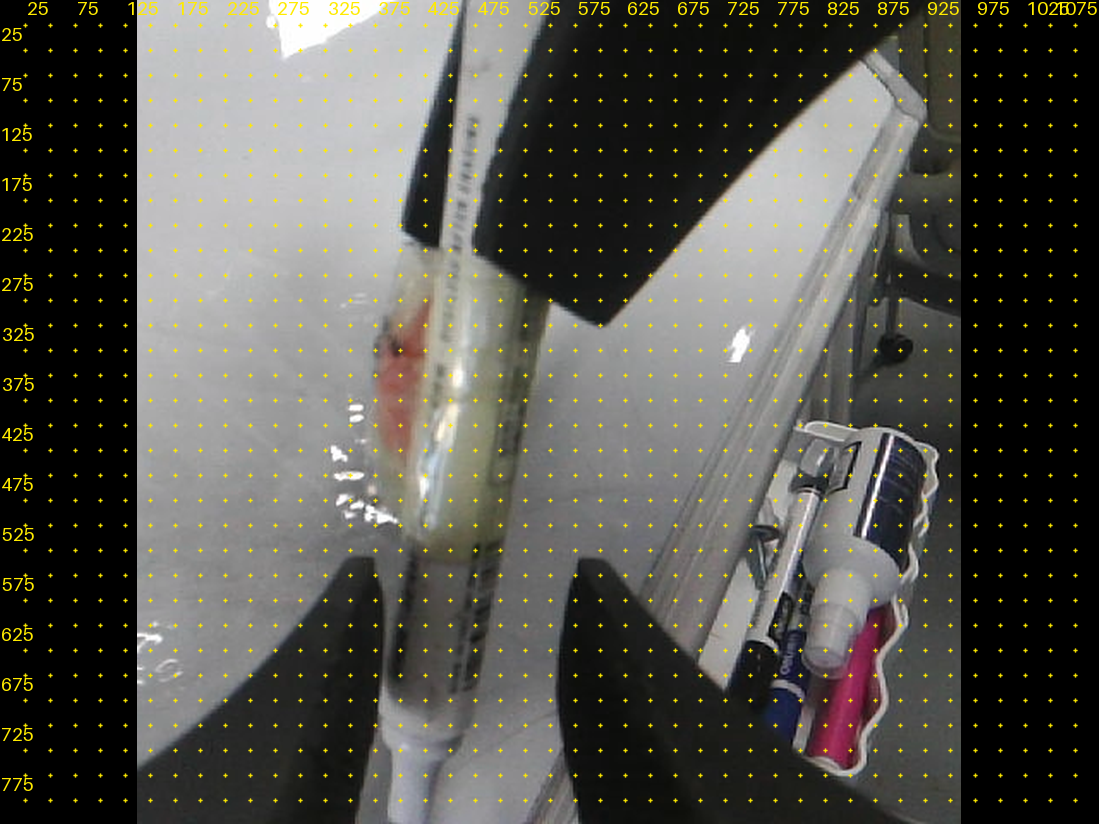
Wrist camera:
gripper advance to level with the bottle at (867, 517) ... 26 cm.
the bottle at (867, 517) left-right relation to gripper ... Right.
